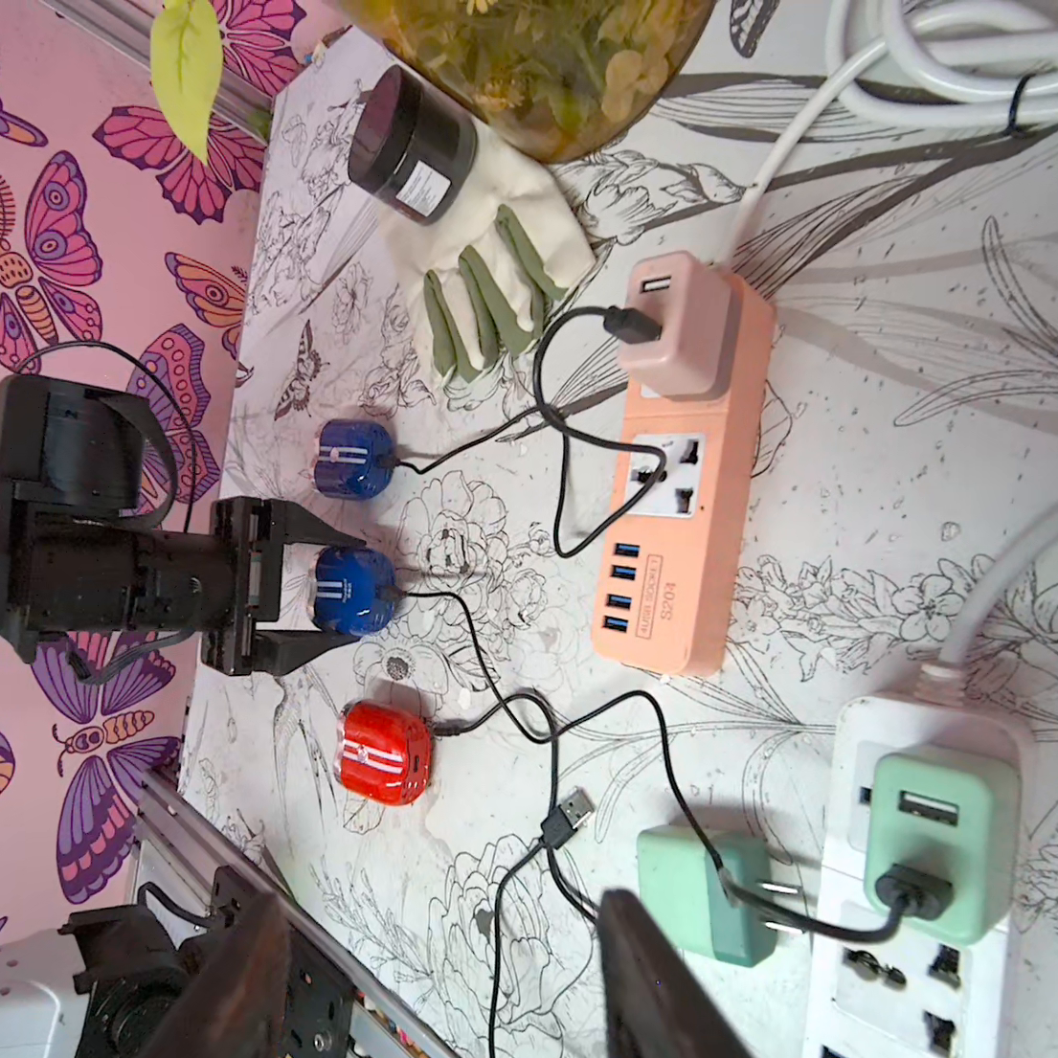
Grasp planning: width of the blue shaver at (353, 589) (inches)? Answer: 2.4 in
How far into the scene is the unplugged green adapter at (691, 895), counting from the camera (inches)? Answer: 10.0 in
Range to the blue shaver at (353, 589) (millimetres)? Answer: 430 mm
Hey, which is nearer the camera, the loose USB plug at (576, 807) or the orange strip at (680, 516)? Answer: the orange strip
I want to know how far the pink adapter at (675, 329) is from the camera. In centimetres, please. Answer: 23.3 cm
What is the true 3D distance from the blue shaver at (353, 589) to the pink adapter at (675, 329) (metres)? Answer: 0.260 m
